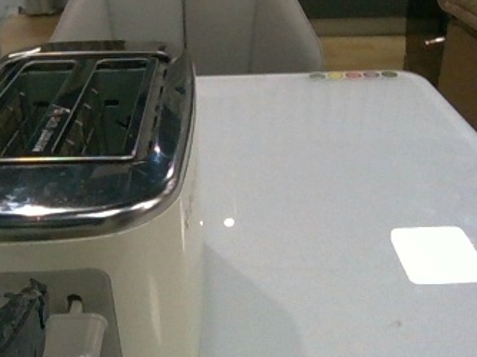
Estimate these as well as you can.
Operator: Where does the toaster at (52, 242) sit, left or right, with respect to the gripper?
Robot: Left.
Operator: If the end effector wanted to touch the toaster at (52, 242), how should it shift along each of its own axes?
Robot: 7.7 centimeters left / 8.3 centimeters down / 12.0 centimeters forward.
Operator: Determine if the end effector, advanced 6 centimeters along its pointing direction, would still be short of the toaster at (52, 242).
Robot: Yes.
